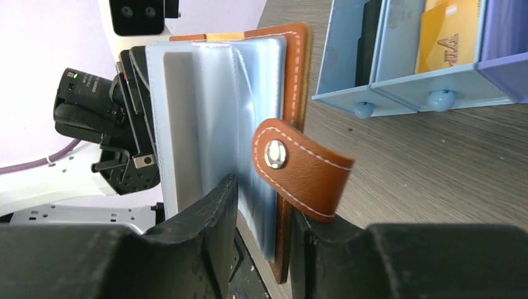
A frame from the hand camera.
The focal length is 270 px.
[request] Quick one: fingertip distance to the strap clasp at [302, 164]? Roughly is fine. Write numbers in words.
[reply] Three inches
[request] My fingers vs the orange credit card at [445, 34]: how far apart, left to right? Roughly is fine. Write numbers in words.
[reply] Six inches to the right
[request] Can you confirm the jaws are lined up with the pale card at [183, 124] to within 0.87 inches?
[reply] No
